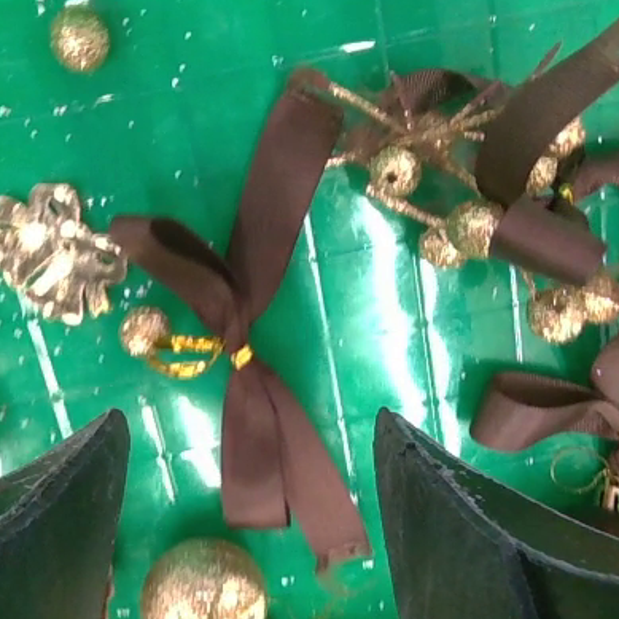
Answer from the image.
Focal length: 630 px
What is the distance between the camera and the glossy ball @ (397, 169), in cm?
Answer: Approximately 15.2 centimetres.
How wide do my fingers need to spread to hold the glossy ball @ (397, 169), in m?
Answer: Roughly 0.012 metres.
